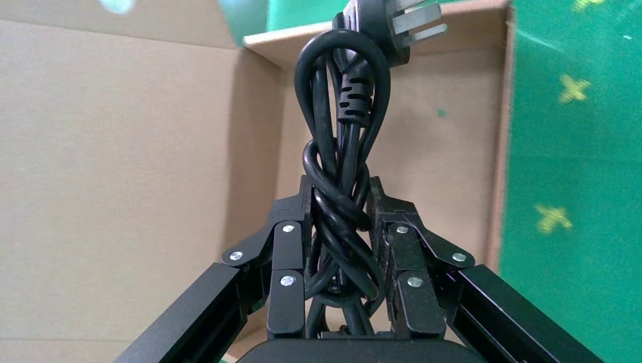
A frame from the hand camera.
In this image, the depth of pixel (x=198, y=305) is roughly nine centimetres.
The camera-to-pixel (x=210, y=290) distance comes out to nine centimetres.
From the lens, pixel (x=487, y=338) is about nine centimetres away.
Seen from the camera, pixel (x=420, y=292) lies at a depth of nine centimetres.
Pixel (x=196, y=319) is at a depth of eight centimetres.
